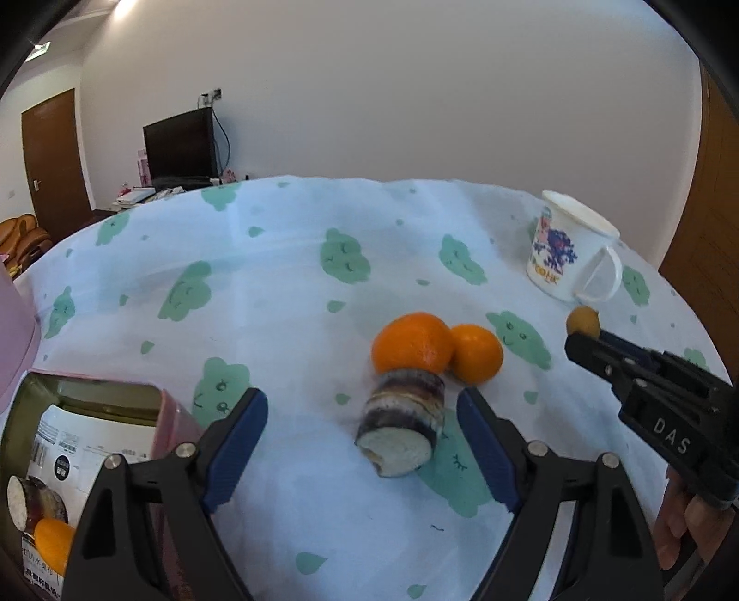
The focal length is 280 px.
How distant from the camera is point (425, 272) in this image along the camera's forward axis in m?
0.26

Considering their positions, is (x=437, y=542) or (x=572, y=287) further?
(x=572, y=287)

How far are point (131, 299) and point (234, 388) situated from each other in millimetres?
157

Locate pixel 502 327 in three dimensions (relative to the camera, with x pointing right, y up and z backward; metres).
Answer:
(0.114, -0.009, -0.209)

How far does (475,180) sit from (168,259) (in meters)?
1.16

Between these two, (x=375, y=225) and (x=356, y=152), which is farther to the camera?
(x=356, y=152)

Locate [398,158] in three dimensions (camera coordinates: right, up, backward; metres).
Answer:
(0.158, 0.677, -1.081)

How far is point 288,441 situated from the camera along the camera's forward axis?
0.13m

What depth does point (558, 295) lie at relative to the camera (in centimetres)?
25.0

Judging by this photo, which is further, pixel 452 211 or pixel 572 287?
pixel 452 211

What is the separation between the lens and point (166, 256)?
8.57 inches

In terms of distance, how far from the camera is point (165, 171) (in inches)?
54.41

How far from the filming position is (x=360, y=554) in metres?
0.09

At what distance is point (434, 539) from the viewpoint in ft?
0.32

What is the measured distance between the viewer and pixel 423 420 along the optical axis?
4.43 inches

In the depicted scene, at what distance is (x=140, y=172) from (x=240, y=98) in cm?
118.4

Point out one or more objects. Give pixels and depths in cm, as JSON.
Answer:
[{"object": "cut taro chunk", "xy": [401, 427], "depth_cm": 11.0}, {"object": "pink box", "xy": [171, 411], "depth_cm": 9.4}]

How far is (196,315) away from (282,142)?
135.5 centimetres
